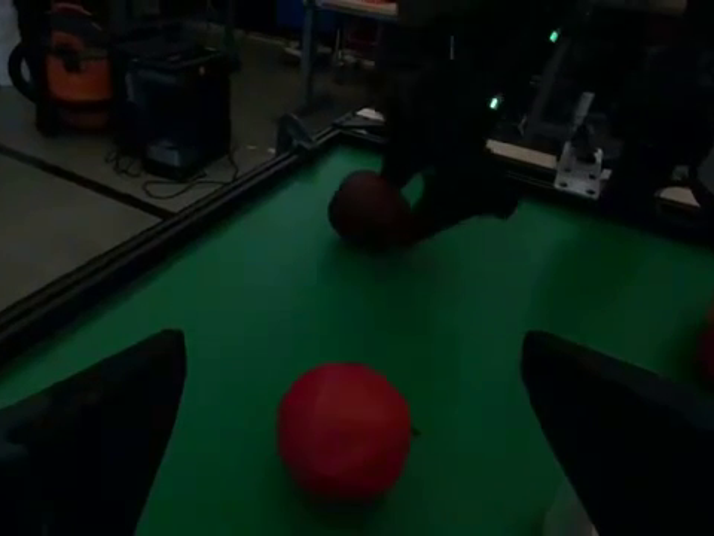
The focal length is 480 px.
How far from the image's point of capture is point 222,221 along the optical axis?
0.47 meters

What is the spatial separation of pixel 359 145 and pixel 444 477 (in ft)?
1.59

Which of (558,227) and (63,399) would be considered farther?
(558,227)

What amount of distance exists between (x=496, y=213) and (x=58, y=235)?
1.92 m

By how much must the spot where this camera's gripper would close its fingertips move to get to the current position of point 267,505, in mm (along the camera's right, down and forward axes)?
(-48, 103, 136)

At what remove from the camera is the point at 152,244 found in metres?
0.40

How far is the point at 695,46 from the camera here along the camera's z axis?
0.48 metres

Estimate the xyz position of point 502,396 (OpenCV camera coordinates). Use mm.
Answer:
(97, 87, 332)

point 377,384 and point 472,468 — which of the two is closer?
point 377,384

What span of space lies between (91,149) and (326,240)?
2.47 m

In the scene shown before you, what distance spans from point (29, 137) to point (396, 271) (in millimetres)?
2785

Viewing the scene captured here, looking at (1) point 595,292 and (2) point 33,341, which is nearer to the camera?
(2) point 33,341

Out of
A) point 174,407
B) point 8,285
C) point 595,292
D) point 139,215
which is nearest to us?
point 174,407

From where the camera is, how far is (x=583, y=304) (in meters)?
0.43

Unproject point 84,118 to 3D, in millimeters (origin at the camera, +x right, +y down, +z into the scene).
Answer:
(-1471, -807, 2480)

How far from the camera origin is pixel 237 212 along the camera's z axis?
0.48 meters

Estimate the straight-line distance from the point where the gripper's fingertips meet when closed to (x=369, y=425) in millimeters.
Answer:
131

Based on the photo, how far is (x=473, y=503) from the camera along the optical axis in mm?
265

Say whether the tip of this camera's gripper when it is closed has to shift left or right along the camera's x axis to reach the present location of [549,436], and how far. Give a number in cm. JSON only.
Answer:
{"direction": "right", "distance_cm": 3.8}

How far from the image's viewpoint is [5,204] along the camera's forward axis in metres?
1.92

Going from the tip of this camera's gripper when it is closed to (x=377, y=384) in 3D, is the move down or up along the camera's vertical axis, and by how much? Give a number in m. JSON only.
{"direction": "down", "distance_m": 0.039}

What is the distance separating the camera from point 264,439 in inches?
10.92

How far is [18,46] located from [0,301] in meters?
1.86

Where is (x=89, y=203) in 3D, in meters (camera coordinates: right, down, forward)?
(-1.170, -0.285, 2.020)

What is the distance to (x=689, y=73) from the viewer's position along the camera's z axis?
1.591ft

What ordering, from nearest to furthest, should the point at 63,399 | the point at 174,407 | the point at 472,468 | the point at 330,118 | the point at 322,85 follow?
the point at 63,399 < the point at 174,407 < the point at 472,468 < the point at 330,118 < the point at 322,85

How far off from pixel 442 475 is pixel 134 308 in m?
0.24
